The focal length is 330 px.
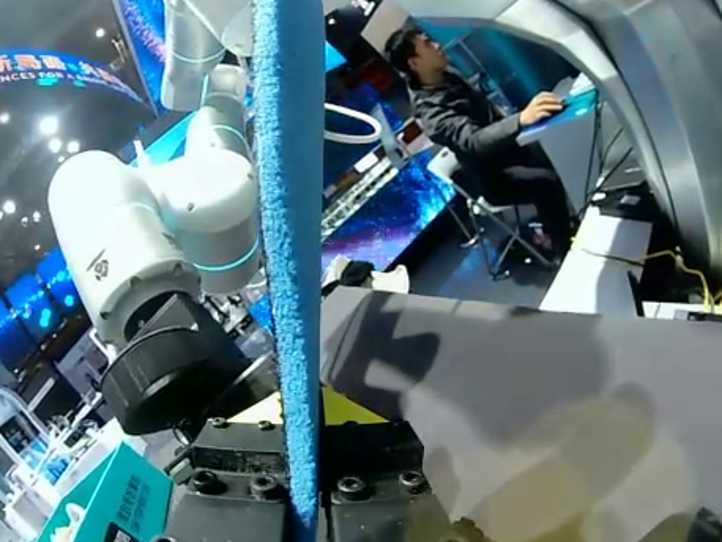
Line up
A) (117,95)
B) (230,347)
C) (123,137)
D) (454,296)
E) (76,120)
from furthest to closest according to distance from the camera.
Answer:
(123,137) → (117,95) → (76,120) → (454,296) → (230,347)

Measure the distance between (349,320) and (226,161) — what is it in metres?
0.445

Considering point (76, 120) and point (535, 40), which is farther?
point (76, 120)

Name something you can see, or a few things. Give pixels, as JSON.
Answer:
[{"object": "insole", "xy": [289, 254]}]

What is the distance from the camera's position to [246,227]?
0.303 metres

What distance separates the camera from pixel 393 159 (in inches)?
100.10

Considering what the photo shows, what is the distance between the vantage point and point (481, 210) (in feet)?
5.064

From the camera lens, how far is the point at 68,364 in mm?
3970

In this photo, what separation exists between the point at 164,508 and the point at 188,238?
0.529 m

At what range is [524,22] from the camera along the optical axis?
30.7cm

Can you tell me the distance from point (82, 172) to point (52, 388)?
21.053 ft

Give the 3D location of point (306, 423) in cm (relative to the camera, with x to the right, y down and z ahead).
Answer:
(-1.0, 3.0, 6.0)

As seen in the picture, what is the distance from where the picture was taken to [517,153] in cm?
116.3

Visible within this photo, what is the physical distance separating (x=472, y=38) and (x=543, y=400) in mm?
2045

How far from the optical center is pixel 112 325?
18.2cm

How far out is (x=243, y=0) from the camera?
19.3cm

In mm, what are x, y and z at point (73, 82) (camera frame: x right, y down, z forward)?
(-3847, -2640, 2715)

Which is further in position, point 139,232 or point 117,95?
point 117,95
